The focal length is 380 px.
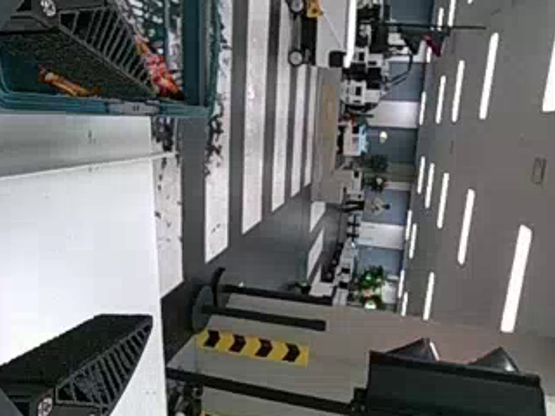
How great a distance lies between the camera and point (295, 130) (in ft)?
16.324

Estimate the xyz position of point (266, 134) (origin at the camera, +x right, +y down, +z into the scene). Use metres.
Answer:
(-0.106, -0.736, 3.759)

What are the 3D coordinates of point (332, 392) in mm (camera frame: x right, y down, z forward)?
(362, 1215, 2452)

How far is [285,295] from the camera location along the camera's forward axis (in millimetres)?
2890

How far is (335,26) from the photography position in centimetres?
404.1

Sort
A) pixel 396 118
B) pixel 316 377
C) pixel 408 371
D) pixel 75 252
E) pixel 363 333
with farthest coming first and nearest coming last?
1. pixel 396 118
2. pixel 363 333
3. pixel 316 377
4. pixel 408 371
5. pixel 75 252

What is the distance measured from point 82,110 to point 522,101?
508.4cm

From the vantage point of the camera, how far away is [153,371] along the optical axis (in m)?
0.702

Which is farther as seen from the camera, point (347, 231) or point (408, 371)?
point (347, 231)

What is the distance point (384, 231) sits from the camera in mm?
14761

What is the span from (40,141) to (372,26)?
954.7 cm

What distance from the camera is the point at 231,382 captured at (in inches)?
69.04

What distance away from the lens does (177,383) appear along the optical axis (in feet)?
8.008

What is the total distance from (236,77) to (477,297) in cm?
439.6

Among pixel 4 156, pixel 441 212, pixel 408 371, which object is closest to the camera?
pixel 4 156

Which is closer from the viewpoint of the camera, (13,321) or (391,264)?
(13,321)

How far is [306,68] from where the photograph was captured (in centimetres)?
525.6

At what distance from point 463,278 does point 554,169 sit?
3.031 meters

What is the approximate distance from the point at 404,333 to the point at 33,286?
109.10 inches

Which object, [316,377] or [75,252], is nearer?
[75,252]

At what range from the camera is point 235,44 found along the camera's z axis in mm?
2765

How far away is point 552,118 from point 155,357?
408.5 centimetres

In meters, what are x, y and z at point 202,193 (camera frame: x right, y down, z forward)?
(-0.497, -0.099, 2.532)
